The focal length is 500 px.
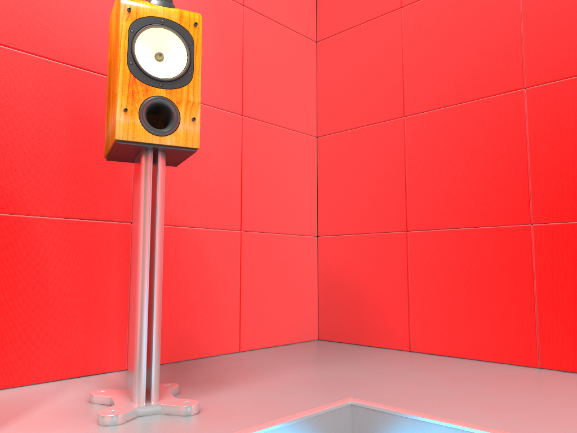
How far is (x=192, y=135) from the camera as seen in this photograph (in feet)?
4.11

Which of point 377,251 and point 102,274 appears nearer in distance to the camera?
point 102,274

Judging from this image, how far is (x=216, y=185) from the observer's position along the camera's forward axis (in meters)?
2.03

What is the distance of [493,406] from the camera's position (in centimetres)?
125

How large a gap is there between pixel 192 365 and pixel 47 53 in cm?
115

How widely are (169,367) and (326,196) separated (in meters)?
1.12

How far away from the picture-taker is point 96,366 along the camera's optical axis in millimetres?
1618

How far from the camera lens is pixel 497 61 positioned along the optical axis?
1909 millimetres

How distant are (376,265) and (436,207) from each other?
378 millimetres

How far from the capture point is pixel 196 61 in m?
1.28

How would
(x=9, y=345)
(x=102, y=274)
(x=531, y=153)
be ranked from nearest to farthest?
(x=9, y=345), (x=102, y=274), (x=531, y=153)

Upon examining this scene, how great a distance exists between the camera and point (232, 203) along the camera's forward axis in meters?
2.08

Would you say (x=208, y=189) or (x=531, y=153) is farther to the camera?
(x=208, y=189)

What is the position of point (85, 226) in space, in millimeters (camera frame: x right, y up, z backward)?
(-661, -32, -1626)

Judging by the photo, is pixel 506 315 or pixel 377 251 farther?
pixel 377 251

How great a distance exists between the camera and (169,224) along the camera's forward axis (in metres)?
1.86

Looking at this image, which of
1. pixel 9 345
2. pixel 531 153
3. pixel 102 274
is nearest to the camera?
pixel 9 345

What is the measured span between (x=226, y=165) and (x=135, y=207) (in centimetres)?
82

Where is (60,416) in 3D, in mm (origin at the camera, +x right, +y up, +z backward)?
(-531, -466, -1165)

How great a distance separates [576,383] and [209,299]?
1276 millimetres

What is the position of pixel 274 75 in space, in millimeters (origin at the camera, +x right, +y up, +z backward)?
(-64, 654, -2325)

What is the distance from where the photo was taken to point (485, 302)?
187cm

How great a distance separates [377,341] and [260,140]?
103 centimetres
